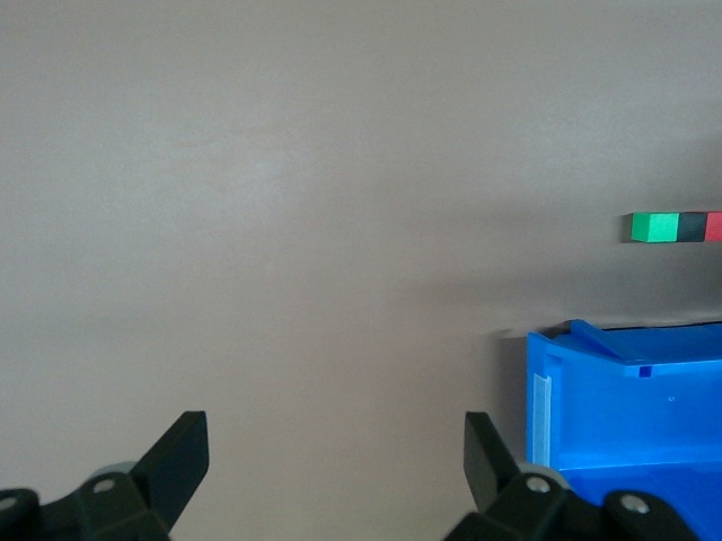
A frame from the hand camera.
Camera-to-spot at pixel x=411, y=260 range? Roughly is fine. 57 centimetres.
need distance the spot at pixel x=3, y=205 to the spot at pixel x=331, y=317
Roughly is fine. Best guess: 45 centimetres.
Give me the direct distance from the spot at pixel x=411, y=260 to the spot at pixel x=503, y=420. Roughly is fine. Close to 26 centimetres.
